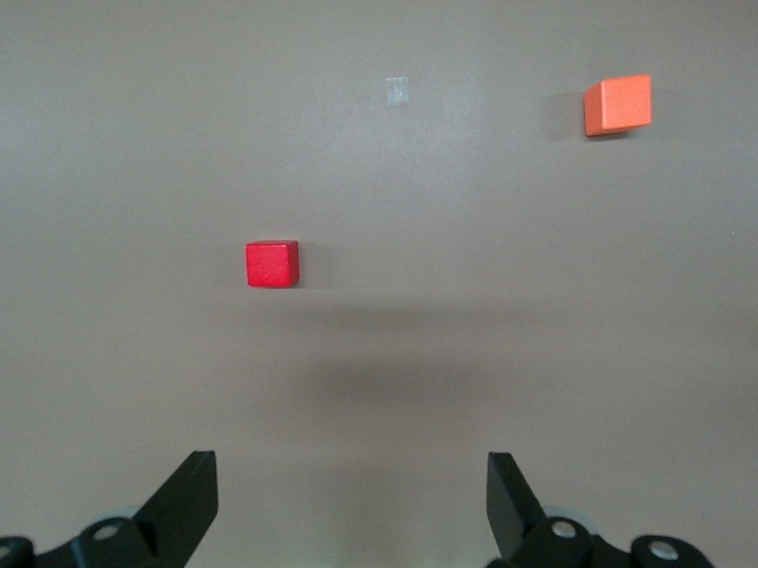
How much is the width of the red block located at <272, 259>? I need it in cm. 5.8
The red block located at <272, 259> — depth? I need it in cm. 50.8
